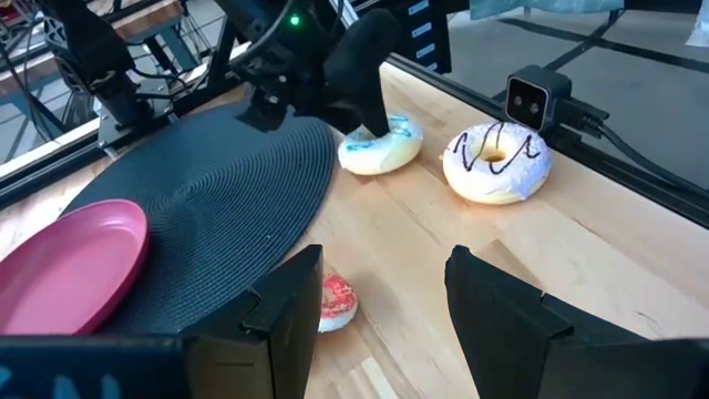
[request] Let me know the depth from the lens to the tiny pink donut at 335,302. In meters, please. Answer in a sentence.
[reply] From where the picture was taken, the tiny pink donut at 335,302 is about 0.251 meters away.
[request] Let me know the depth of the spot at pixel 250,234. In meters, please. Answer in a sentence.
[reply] From where the picture was taken, the spot at pixel 250,234 is about 0.353 meters away.
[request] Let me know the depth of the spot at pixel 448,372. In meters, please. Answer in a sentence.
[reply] From where the picture was taken, the spot at pixel 448,372 is about 0.220 meters away.
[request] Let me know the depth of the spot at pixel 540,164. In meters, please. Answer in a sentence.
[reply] From where the picture was taken, the spot at pixel 540,164 is about 0.278 meters away.
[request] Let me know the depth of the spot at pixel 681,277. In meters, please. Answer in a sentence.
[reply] From where the picture was taken, the spot at pixel 681,277 is about 0.218 meters away.
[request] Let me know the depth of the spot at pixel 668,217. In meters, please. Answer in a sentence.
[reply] From where the picture was taken, the spot at pixel 668,217 is about 0.245 meters away.
